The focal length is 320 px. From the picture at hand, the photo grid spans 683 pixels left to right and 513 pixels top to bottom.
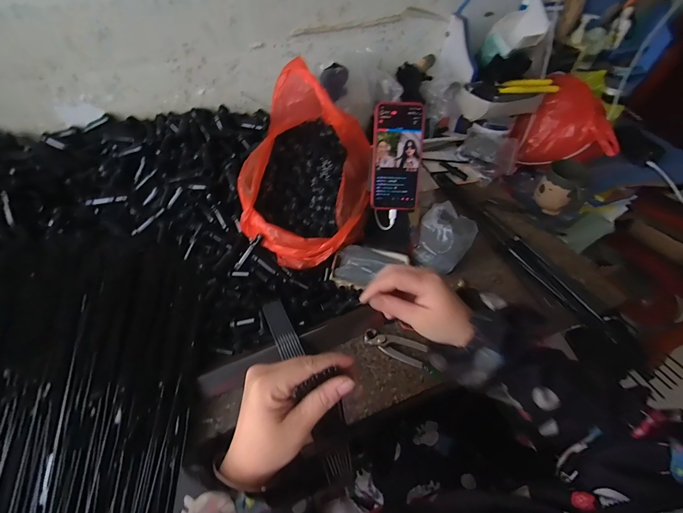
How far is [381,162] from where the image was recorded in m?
0.519

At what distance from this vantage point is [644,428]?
0.288 metres

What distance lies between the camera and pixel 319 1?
2.066 ft

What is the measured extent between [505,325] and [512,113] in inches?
26.55

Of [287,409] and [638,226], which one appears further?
[638,226]

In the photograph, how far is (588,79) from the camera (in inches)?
34.42

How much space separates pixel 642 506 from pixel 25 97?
953mm

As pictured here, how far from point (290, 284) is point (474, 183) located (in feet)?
1.670

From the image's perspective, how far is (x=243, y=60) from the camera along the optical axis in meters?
0.659

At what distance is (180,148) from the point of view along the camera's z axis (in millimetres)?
628

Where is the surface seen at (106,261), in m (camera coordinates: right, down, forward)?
(-0.362, 0.007, 0.490)

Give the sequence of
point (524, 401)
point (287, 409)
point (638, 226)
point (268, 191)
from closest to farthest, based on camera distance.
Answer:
point (287, 409)
point (524, 401)
point (268, 191)
point (638, 226)

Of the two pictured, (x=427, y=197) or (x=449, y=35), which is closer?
(x=427, y=197)

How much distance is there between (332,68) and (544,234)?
0.535m

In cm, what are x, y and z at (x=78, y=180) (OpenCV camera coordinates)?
(-49.5, -14.2, 60.0)

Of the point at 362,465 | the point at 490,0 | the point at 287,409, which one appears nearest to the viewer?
the point at 287,409

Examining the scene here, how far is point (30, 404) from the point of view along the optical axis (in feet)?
1.194

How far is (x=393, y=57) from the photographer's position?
2.513 feet

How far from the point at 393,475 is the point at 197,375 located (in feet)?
1.220

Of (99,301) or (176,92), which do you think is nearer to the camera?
(99,301)

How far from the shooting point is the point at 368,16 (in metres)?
0.686

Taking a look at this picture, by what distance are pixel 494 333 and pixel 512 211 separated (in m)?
0.482

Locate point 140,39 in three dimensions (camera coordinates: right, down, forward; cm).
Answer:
(-36.1, -38.8, 57.3)
